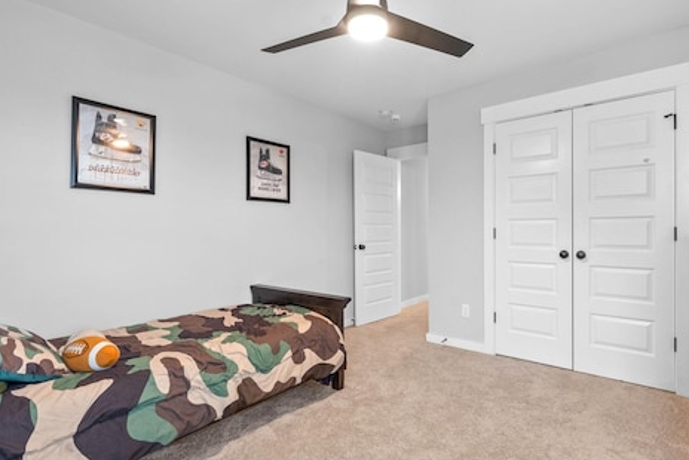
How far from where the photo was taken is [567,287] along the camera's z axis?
2.92 meters

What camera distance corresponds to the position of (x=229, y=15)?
2.51 meters

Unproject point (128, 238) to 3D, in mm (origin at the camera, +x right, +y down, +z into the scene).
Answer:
(-1502, 58, 2845)

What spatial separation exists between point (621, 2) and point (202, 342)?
3.14m

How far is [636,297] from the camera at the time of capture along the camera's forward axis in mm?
2606

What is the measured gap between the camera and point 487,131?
3.35 m

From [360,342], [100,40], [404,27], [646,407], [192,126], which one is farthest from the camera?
[360,342]

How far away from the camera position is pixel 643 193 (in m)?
2.56

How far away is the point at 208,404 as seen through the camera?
1.90 meters

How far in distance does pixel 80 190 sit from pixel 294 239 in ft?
6.03

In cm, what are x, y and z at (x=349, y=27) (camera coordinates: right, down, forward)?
(3, -92, 175)

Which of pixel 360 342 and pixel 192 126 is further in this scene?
pixel 360 342

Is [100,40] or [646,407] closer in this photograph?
[646,407]

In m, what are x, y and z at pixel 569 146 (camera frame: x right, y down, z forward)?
(1.79, -0.66, 2.89)

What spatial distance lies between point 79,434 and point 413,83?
332 centimetres

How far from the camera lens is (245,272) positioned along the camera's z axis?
11.7 feet

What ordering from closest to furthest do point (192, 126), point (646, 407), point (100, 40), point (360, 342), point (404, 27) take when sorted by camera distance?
point (404, 27) < point (646, 407) < point (100, 40) < point (192, 126) < point (360, 342)

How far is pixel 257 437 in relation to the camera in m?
2.12

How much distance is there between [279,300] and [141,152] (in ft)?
4.86

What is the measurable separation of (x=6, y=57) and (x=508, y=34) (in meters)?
3.10

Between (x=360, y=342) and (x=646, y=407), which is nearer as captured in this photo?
(x=646, y=407)

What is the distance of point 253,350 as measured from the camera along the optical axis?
216 centimetres

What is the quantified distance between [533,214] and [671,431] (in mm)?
1693
